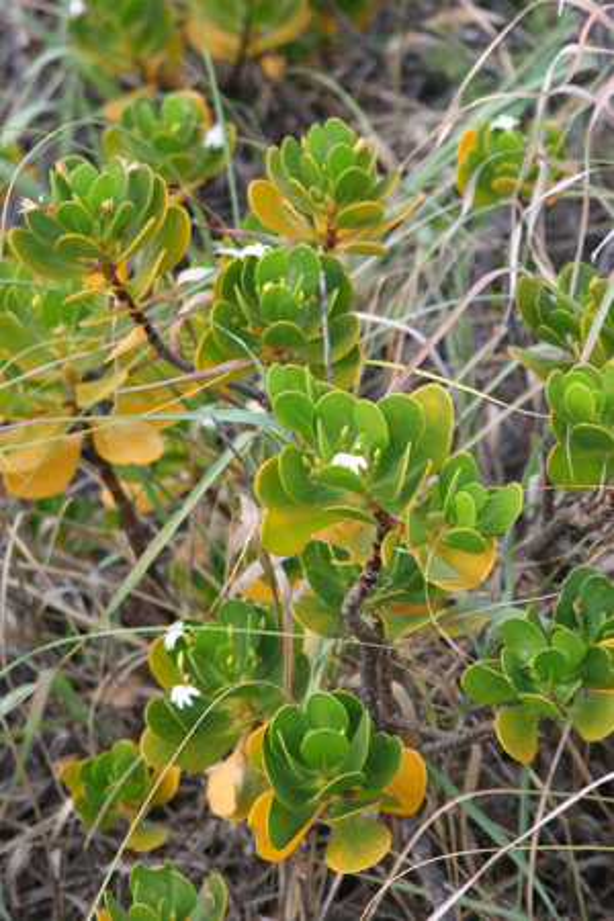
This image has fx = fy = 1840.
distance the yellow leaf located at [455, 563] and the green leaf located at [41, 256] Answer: 1.2 ft.
